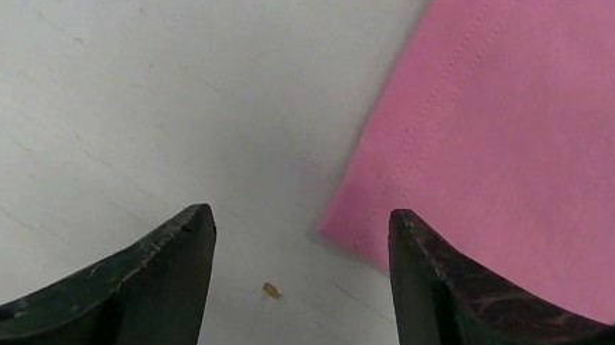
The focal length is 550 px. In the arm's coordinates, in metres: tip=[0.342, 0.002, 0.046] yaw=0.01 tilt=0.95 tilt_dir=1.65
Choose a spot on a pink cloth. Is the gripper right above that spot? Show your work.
Pink cloth: at (576, 114)
Going straight down, the gripper lands at: (311, 215)
Offset right in the picture: about 0.082 m
Offset up in the picture: about 0.032 m
Picture right, in the arm's axes = (cos(yaw), sin(yaw)) = (cos(0.01), sin(0.01)) = (1.000, 0.010)
Picture up, in the arm's axes = (-sin(yaw), cos(yaw)) = (-0.010, 1.000)
Move = offset right * picture right + offset up * picture up = 0.082 * (1.000, 0.010) + 0.032 * (-0.010, 1.000) = (0.082, 0.033) m
Goal = tip + move = (0.342, 0.002) + (0.082, 0.033) = (0.424, 0.035) m
Distance to move = sqrt(0.082^2 + 0.033^2) = 0.088 m
Lined up (within 0.02 m)? 0.088 >= 0.02, so no
